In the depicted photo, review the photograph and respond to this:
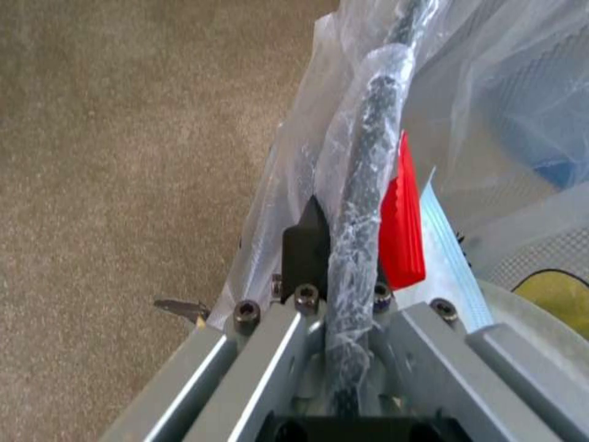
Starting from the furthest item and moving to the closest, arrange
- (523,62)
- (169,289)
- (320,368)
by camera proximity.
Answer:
(169,289), (523,62), (320,368)

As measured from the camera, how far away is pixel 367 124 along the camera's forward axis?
10.6cm

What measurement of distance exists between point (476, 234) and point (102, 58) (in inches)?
20.54

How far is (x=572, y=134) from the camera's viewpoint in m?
0.178

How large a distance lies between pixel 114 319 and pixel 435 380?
0.369m

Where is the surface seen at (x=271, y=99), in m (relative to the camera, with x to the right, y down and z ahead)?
(-0.038, -0.163, 0.526)

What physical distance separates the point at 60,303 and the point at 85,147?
15.9 centimetres

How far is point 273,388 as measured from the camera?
0.077 metres

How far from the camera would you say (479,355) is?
80mm

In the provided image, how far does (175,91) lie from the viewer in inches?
18.51

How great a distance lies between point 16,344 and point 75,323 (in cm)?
5.2

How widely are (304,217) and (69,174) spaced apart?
39.0 centimetres

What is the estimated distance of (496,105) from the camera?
0.184 metres

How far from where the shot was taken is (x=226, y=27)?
0.547 metres

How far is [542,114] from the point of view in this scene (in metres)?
0.180

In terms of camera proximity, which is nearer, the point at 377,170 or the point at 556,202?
the point at 377,170

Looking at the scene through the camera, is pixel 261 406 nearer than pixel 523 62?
Yes

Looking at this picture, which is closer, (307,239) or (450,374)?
(450,374)

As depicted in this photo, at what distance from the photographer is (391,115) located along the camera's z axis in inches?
4.12

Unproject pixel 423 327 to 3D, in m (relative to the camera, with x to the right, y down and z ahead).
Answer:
(0.037, 0.022, 0.084)

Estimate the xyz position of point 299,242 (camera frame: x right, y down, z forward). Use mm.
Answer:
(2, 6, 122)

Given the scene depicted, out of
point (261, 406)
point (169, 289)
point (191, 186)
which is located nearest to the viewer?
point (261, 406)
